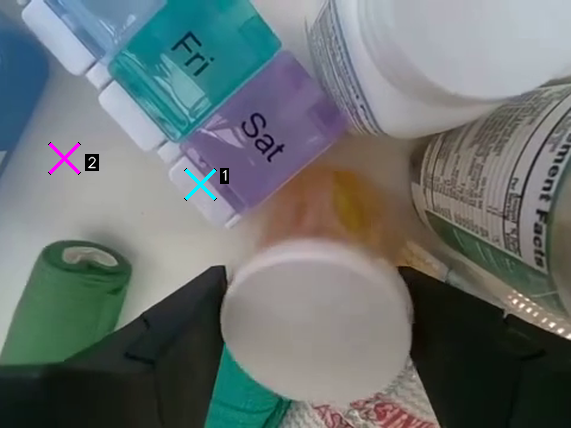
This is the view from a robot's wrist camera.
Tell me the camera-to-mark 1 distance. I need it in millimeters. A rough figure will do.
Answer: I'd say 131 mm.
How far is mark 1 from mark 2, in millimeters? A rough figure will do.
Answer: Approximately 52 mm.
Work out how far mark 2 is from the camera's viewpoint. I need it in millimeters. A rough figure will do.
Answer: It's 137 mm away.
